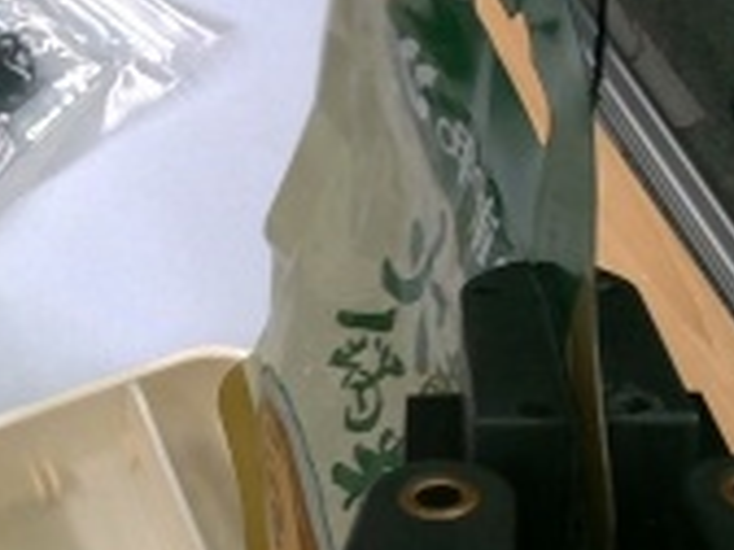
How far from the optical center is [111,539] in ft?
0.889

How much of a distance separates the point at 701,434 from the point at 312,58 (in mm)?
313

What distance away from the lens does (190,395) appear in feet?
0.874

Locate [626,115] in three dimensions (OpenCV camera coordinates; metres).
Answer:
(0.378, -0.231, 1.346)

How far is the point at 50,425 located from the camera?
24.5cm

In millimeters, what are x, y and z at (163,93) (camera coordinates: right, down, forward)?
(-71, -65, 349)

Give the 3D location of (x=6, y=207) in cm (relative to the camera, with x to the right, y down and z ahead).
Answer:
(-11.4, -2.2, 31.5)

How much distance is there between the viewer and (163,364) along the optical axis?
0.820 ft

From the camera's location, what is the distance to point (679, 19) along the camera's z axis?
1455mm

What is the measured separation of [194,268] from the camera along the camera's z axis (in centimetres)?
32.3

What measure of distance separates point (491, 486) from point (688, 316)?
0.341 metres

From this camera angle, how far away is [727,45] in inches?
57.41

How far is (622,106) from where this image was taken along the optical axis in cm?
134.9

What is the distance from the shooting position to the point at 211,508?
0.278 metres

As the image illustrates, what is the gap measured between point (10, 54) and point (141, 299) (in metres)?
0.090

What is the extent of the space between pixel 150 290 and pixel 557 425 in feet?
0.835

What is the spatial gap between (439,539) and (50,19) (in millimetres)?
308
